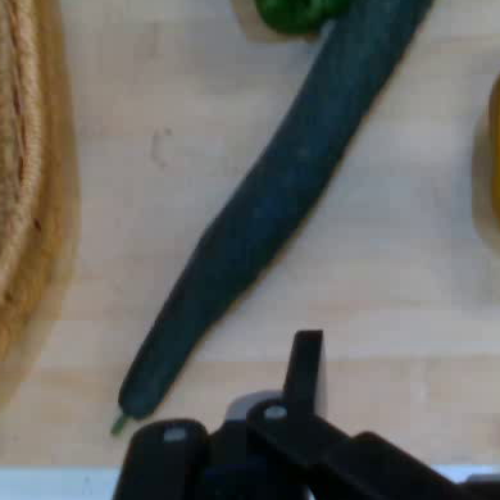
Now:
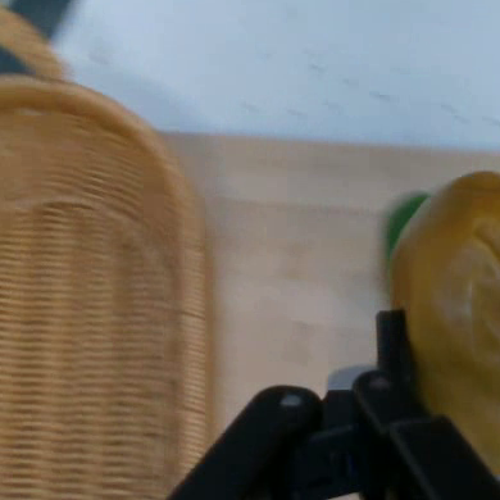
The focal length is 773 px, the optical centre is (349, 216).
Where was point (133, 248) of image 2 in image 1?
out of view
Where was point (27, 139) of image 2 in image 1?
out of view
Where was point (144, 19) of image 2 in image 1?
out of view
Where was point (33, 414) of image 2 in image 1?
out of view
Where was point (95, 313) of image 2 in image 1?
out of view
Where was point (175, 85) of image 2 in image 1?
out of view
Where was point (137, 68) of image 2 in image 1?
out of view
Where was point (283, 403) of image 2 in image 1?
on the gripper
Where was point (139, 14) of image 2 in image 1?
out of view
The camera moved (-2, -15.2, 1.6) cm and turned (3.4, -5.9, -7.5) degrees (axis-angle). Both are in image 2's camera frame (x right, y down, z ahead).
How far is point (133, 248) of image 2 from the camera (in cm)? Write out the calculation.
Same point in image 1: out of view, so can't triangulate
Depth by eye ≈ 46.9 cm
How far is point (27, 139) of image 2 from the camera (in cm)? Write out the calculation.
Same point in image 1: out of view, so can't triangulate
Depth by eye ≈ 48.0 cm
